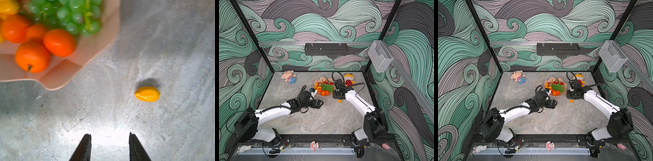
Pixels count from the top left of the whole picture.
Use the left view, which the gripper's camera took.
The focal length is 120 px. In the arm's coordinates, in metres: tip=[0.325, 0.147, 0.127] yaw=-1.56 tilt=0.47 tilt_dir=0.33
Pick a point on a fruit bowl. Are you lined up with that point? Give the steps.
Fruit bowl: pixel (2, 71)
Going straight down, the gripper lands at: (118, 100)
Error right in the image ≈ -0.164 m
Error up in the image ≈ 0.050 m
Image right, in the arm's axes = (cos(yaw), sin(yaw)) = (cos(-1.56), sin(-1.56)) = (0.011, -1.000)
Image up, in the arm's axes = (-sin(yaw), cos(yaw)) = (1.000, 0.011)
Move = error right * image right + error up * image up = -0.164 * (0.011, -1.000) + 0.050 * (1.000, 0.011) = (0.048, 0.165) m
Goal = tip + move = (0.325, 0.147) + (0.048, 0.165) = (0.373, 0.312) m
Length of the move = sqrt(0.048^2 + 0.165^2) = 0.172 m
Lined up (within 0.02 m)? 0.172 >= 0.02, so no
